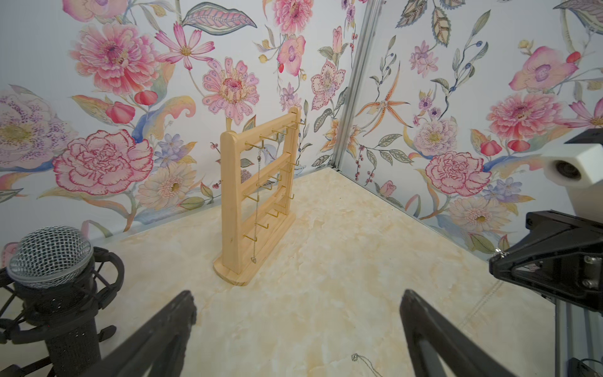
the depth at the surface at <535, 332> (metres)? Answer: 0.426 m
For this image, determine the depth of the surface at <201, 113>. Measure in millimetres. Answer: 498 mm
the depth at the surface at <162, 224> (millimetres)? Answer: 521 mm
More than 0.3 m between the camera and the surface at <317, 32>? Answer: yes
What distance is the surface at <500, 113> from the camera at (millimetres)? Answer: 542 mm
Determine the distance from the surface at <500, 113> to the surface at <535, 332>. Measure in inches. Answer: 18.4 in
